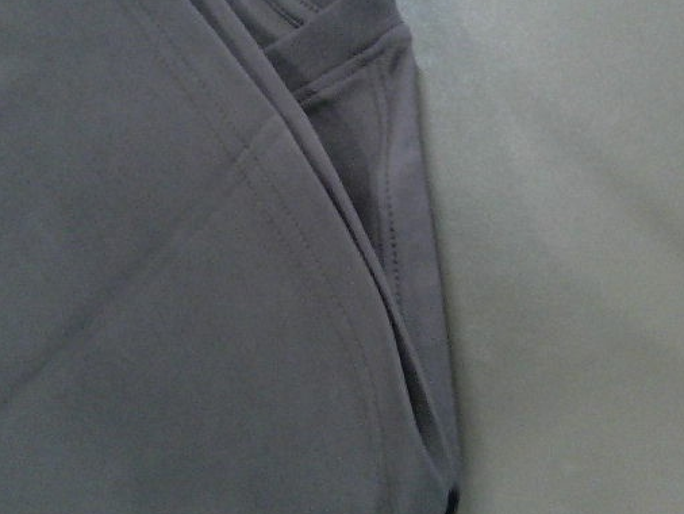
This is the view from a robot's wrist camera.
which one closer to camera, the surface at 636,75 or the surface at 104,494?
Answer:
surface at 636,75
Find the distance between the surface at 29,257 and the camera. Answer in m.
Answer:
0.226
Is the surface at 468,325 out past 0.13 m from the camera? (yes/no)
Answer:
yes
